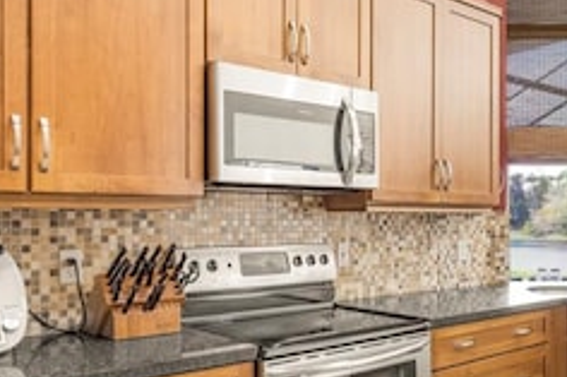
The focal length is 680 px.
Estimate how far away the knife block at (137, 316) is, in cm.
209.4
